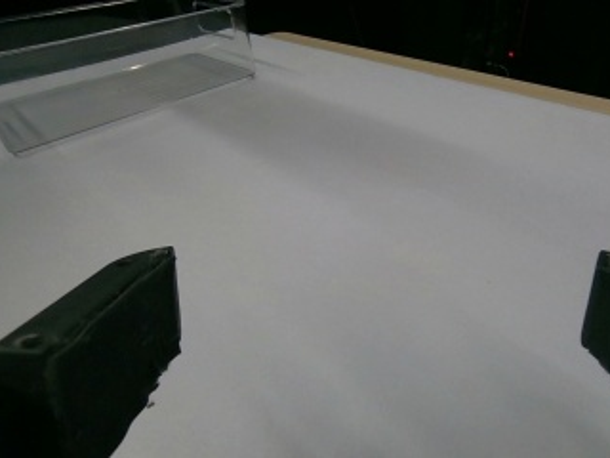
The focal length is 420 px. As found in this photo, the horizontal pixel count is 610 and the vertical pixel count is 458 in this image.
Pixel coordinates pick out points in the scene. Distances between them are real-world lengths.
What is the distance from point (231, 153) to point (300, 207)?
0.326 ft

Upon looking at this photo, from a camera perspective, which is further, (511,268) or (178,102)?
(178,102)

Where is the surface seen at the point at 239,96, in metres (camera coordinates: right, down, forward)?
(-0.068, -0.139, 0.440)

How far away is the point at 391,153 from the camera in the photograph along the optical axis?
312 millimetres

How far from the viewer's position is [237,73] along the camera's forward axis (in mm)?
470

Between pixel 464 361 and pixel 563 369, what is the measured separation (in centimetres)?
3.9

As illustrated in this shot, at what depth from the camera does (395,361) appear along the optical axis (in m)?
0.171

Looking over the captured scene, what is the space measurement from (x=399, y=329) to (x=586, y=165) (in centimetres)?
20.0

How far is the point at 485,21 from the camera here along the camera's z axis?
1413 mm

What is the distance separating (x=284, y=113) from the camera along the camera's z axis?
15.46 inches

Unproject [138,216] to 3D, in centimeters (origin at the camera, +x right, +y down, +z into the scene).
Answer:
(-10.8, -0.8, 27.9)

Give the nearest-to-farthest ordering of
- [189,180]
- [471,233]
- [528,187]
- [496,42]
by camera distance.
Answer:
1. [471,233]
2. [528,187]
3. [189,180]
4. [496,42]

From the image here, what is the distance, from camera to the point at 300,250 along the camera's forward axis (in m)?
0.234

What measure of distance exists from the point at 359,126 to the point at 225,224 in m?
0.159

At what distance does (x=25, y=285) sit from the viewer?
0.236 metres

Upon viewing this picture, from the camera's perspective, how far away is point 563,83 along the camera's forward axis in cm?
125.2

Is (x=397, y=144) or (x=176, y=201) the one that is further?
(x=397, y=144)

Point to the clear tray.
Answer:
(107, 65)
